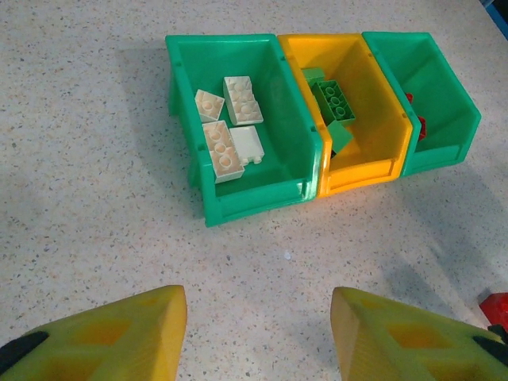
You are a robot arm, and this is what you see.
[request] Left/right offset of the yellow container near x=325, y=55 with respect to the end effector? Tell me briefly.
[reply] Something like 0.082 metres to the right.
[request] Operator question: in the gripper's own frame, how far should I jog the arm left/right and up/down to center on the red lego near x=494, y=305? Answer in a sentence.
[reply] It's 0.278 metres to the right and 0.212 metres down in the gripper's frame.
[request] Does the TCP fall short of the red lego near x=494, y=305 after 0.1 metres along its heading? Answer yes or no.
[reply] yes
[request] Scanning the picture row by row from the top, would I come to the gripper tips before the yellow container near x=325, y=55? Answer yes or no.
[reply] No.
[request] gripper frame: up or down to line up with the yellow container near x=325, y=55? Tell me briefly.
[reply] The gripper should go up.
